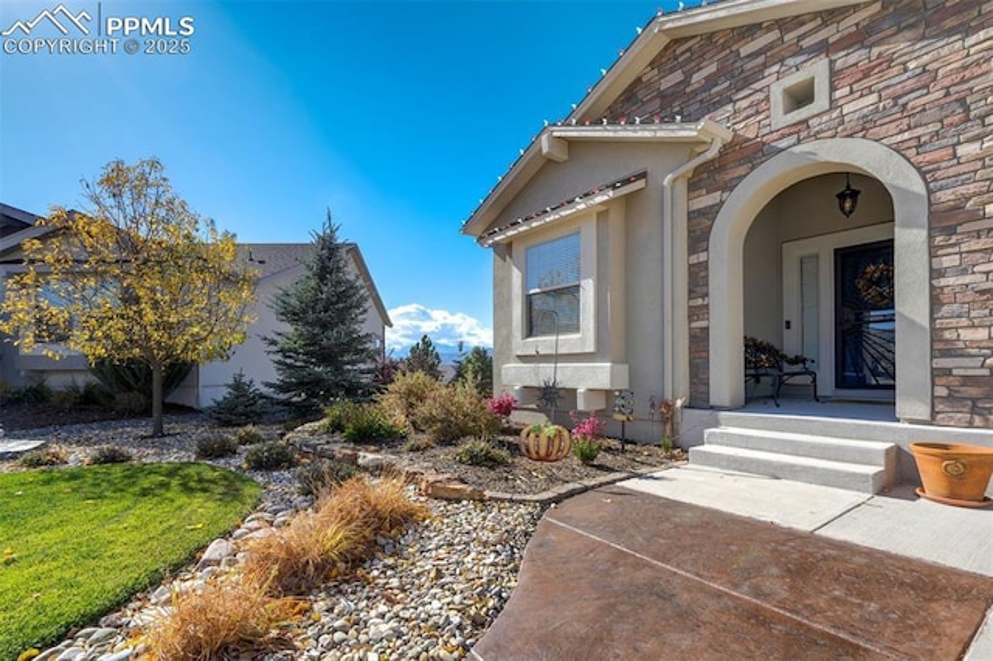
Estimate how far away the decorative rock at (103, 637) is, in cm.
248.0
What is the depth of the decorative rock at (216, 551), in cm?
341.5
